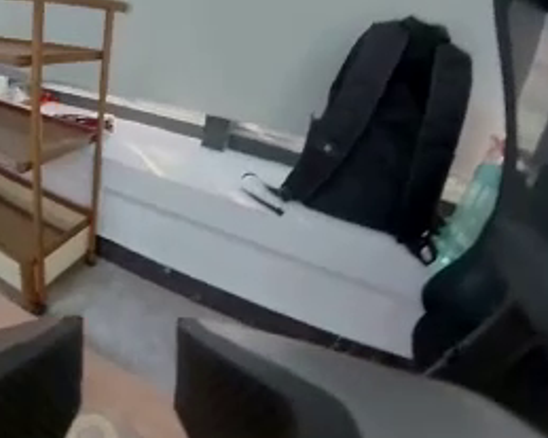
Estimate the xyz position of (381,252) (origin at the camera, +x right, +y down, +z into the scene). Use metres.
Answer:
(0.259, 0.082, 0.834)

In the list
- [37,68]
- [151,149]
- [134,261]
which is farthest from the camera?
[134,261]

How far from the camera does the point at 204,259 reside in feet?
3.06

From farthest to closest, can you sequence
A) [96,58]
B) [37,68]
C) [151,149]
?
1. [151,149]
2. [96,58]
3. [37,68]

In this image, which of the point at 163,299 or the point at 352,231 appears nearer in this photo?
the point at 352,231

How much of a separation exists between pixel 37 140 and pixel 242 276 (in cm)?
65.5

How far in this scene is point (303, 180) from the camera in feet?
2.74

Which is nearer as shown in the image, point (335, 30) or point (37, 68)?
point (37, 68)

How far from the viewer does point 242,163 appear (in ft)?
3.23

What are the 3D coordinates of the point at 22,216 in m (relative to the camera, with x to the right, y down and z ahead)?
(-0.885, 0.024, 0.918)

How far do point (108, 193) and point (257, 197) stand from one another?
44.0 cm

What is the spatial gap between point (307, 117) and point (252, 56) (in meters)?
0.23

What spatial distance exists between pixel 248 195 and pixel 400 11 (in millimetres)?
610

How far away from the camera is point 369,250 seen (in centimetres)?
83.4

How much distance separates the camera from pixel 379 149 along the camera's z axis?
77.3 cm

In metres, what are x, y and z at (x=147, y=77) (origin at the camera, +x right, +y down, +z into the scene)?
(-0.372, -0.447, 0.890)

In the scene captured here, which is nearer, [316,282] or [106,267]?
[316,282]

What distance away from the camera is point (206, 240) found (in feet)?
2.93

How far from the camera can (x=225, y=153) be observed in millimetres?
1015

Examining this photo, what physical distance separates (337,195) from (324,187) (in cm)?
3.8

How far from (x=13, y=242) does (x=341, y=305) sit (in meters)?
1.03

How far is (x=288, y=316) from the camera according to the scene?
0.99 m

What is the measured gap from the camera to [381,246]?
2.739ft
